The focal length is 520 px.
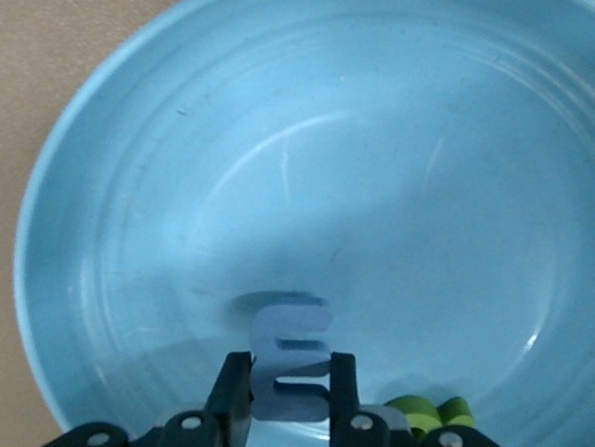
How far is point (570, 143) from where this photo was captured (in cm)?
14.3

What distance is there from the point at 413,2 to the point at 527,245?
82 mm

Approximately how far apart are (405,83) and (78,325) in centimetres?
12.0

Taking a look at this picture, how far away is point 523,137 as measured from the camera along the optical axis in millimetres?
144

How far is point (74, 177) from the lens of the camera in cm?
13.9

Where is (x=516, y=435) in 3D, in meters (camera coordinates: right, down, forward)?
(0.078, 0.075, 0.182)

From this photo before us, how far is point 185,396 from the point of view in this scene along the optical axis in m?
0.181

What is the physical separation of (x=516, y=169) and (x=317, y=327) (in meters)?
0.075

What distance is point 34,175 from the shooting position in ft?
0.426

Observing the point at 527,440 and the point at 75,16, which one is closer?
the point at 75,16

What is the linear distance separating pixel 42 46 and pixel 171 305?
0.085 meters

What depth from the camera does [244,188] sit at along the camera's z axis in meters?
0.154

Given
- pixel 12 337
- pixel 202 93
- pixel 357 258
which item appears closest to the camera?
pixel 202 93

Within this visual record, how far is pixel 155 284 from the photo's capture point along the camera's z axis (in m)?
0.166

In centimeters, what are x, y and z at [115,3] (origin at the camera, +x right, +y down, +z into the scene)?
(-4.9, -6.0, 14.0)

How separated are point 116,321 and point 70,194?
0.047m

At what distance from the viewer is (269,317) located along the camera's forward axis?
15.8cm

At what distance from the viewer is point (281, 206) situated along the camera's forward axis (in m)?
0.156

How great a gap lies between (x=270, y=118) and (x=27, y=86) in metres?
0.071

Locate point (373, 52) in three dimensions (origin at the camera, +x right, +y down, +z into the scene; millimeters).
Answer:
(20, -45, 135)

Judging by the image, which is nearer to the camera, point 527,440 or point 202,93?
point 202,93

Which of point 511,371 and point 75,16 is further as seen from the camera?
point 511,371

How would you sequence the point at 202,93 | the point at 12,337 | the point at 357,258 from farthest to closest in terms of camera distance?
the point at 12,337, the point at 357,258, the point at 202,93
